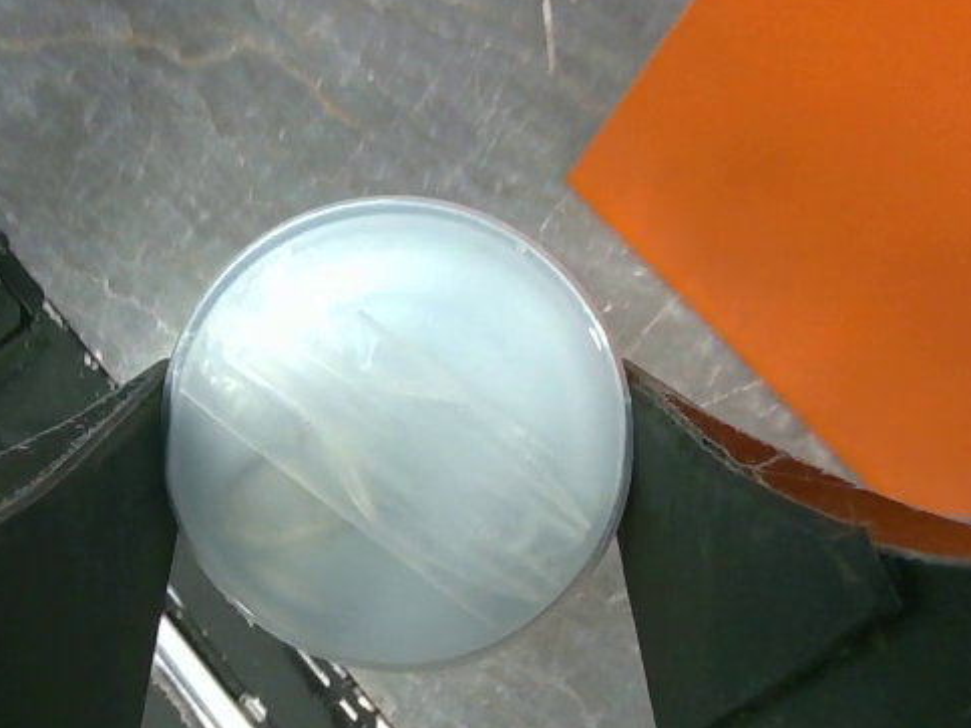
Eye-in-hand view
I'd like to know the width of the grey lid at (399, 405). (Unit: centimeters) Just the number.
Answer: 7.4
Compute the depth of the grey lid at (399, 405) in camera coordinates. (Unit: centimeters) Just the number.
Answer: 12.4
